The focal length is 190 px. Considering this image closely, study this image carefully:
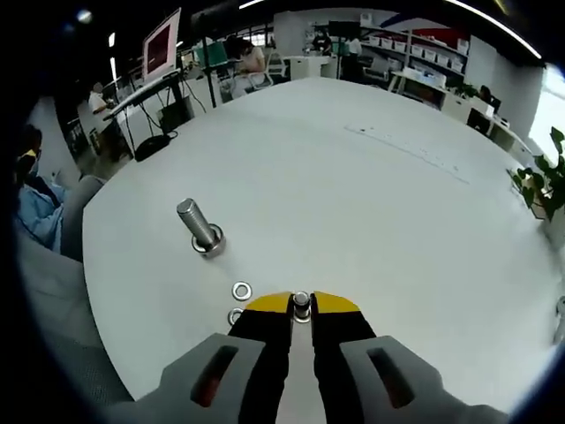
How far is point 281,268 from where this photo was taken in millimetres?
173

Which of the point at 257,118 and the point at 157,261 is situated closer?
the point at 157,261

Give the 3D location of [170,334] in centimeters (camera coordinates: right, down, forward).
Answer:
(-12.3, 12.2, 12.0)

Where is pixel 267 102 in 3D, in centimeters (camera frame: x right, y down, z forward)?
(-9.2, -33.4, 50.9)

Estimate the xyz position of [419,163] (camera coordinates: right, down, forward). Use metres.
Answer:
(0.229, -0.086, 0.286)

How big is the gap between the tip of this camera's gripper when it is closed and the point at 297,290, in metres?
0.037

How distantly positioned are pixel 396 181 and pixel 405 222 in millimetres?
78

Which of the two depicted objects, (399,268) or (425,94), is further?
(425,94)

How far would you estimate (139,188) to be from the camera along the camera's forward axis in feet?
0.875

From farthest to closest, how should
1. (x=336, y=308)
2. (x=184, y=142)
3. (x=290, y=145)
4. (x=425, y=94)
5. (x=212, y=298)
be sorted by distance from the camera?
(x=425, y=94)
(x=184, y=142)
(x=290, y=145)
(x=212, y=298)
(x=336, y=308)

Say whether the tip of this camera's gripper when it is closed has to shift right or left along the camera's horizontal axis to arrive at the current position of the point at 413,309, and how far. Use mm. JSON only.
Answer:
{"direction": "right", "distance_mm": 101}

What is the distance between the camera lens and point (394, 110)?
0.487m

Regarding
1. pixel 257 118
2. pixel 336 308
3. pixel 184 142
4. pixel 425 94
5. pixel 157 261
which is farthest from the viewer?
pixel 425 94

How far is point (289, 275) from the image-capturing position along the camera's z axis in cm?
16.8

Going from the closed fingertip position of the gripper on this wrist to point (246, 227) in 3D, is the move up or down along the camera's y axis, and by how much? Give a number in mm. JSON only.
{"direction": "up", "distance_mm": 36}

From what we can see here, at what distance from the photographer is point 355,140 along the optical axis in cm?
33.3

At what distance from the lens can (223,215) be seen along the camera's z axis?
218mm

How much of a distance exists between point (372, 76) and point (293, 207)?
17.179 feet

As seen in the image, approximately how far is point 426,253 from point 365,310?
101mm

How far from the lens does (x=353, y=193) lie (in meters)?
0.236

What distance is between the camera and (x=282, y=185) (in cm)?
24.9

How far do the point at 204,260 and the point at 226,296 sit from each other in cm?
4.9

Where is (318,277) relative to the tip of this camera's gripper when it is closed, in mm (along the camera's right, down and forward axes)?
(9, 8, 38)

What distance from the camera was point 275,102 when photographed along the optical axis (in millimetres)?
511

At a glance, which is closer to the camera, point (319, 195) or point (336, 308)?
point (336, 308)

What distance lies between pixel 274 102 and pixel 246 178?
0.373 meters

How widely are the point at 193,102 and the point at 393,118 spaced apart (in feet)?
6.831
